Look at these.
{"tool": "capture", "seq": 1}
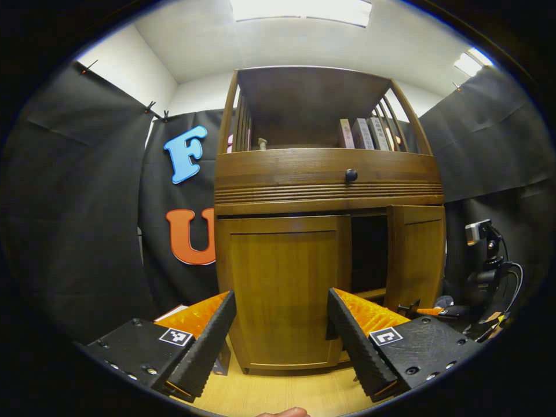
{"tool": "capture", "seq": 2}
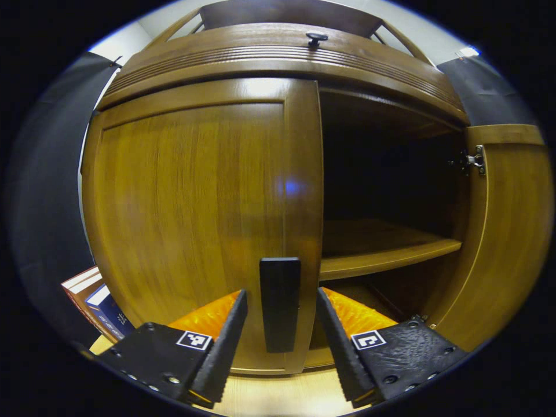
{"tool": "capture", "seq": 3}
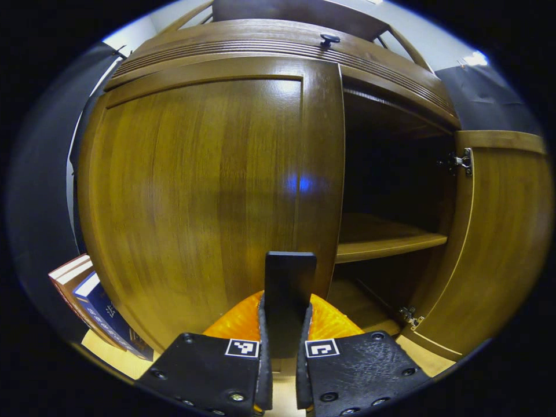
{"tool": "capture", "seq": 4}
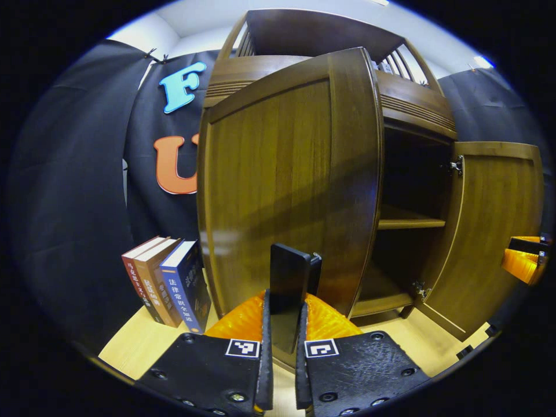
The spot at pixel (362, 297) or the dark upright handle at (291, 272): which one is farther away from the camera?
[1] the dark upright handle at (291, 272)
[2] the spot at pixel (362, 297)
2
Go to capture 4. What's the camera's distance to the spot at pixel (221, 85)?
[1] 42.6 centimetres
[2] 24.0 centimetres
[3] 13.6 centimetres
2
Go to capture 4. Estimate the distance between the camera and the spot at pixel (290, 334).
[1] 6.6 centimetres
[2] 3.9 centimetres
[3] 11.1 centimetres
3
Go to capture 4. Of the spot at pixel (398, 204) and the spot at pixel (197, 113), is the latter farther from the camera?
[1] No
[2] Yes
2
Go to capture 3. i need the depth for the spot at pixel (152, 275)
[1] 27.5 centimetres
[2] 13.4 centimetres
2
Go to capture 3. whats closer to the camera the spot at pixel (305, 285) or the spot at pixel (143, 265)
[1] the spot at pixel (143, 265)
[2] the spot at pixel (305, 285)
2
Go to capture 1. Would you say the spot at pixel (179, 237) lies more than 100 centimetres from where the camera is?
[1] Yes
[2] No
2
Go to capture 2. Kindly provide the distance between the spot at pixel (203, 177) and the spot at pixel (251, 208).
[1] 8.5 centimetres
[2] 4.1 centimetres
2
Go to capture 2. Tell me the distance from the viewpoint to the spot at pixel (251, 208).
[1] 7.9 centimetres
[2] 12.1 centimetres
2
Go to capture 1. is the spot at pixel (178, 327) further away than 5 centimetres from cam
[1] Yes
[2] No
1
